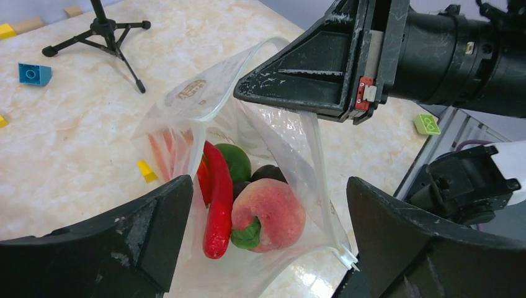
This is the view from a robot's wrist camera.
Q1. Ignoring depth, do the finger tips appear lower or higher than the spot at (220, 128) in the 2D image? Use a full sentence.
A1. The finger tips are lower in the 2D image.

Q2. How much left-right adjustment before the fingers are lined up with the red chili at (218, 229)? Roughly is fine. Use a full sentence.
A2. The side-to-side move that centers the gripper on the red chili at (218, 229) is 5 centimetres left.

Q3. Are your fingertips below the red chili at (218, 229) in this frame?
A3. No.

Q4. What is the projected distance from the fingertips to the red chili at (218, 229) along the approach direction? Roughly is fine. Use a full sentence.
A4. Counting only the direction the gripper points, the red chili at (218, 229) is ahead of the jaw tips by 2 centimetres.

